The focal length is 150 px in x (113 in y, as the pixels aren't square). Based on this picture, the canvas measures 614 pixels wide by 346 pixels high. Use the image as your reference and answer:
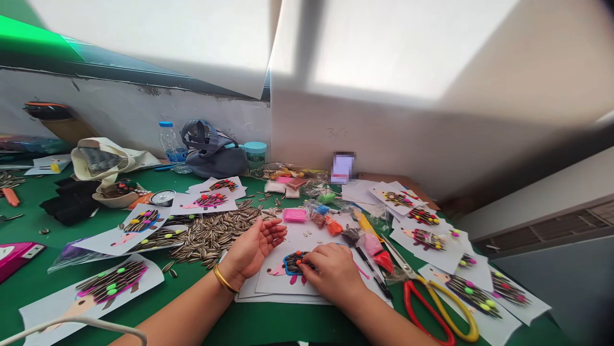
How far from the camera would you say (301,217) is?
432 millimetres

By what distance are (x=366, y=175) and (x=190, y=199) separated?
24.99 inches

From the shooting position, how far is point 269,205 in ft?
1.576

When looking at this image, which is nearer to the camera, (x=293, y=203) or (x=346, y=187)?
(x=293, y=203)

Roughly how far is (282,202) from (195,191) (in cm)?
27.1

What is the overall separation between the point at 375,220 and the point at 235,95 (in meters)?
0.638

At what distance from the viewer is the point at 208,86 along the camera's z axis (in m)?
0.420

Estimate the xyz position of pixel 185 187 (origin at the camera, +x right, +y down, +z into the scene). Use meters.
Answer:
(-0.384, 0.051, 0.508)

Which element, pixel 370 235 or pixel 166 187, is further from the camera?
pixel 166 187

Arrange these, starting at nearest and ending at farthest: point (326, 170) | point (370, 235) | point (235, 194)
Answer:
1. point (370, 235)
2. point (235, 194)
3. point (326, 170)

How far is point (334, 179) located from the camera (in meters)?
0.645

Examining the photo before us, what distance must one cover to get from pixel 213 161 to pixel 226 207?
0.222 metres

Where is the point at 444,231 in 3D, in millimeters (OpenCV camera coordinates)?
(396, 203, 421)

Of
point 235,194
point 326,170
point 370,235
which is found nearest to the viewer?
point 370,235

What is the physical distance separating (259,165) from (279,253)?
0.361 m

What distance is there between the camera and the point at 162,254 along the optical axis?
12.91 inches

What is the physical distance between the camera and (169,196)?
0.428 metres

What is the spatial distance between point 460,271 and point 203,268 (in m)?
0.588

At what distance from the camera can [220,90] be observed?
0.426m

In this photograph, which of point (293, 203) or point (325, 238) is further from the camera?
point (293, 203)

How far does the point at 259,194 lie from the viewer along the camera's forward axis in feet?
1.677

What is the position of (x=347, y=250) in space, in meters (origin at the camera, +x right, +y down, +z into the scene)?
(0.098, 0.210, 0.321)

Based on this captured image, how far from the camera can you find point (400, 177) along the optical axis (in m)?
0.662
